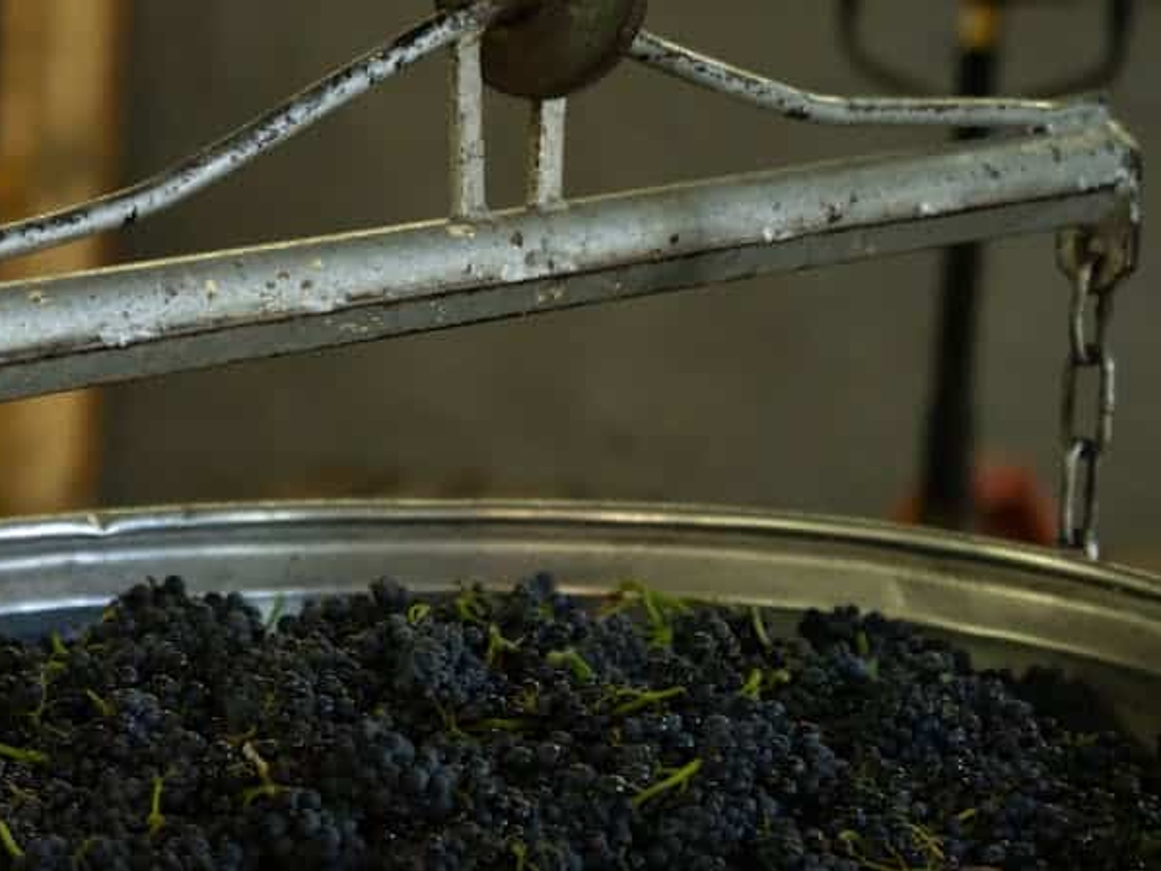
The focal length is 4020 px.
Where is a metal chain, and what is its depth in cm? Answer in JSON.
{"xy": [1105, 399], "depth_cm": 296.4}
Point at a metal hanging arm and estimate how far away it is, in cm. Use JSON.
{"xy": [860, 105], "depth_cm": 270.7}
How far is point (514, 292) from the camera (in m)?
2.50
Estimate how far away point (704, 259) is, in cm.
260.8
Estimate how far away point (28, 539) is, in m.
3.04
